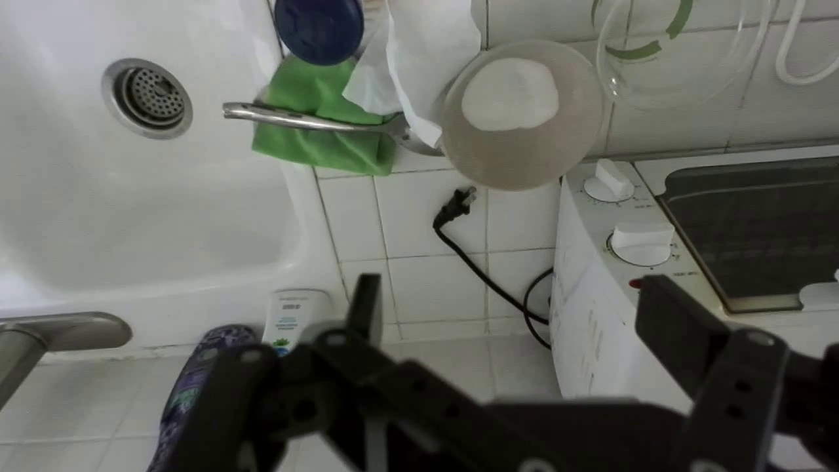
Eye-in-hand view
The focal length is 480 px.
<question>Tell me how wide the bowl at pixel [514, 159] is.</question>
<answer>Something like 12.3 cm.</answer>
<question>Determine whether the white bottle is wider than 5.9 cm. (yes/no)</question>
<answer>Yes</answer>
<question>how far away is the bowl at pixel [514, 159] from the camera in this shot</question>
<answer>The depth is 42.2 cm.</answer>
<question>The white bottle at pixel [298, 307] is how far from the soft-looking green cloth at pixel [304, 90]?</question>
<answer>roughly 25.2 cm</answer>
